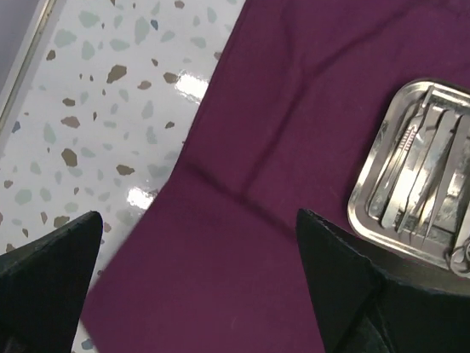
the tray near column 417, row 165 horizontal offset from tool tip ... right by 203mm
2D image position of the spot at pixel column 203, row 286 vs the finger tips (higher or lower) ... lower
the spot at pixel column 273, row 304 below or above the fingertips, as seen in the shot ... below
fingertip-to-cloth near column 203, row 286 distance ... 227mm
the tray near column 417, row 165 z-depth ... 319mm
